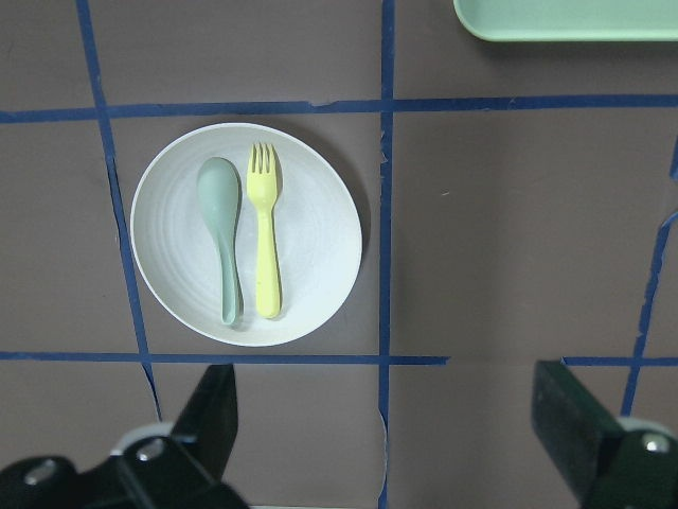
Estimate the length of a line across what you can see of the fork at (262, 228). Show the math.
Physical size ≈ 15.5 cm
Edge pixels: (261, 143), (265, 316)
Apparent size = √((265 - 261)² + (316 - 143)²) = 173 px
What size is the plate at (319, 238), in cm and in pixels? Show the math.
Physical size ≈ 19.6 cm
Edge pixels: (130, 225), (360, 243)
Apparent size = √((360 - 130)² + (243 - 225)²) = 231 px
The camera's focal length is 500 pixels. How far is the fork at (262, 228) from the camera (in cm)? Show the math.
Distance from the camera = focal length × physical size / apparent size = 500 × 15.5 / 173 = 44.8 cm
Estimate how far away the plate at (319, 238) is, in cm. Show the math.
Distance from the camera = focal length × physical size / apparent size = 500 × 19.6 / 231 = 42.4 cm
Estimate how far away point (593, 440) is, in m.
0.108
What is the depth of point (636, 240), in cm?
42.7
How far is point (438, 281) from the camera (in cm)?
45.0
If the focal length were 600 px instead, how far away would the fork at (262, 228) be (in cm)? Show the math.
Distance from the camera = focal length × physical size / apparent size = 600 × 15.5 / 173 = 53.8 cm
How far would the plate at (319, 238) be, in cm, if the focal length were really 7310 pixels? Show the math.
Distance from the camera = focal length × physical size / apparent size = 7310 × 19.6 / 231 = 620.2 cm
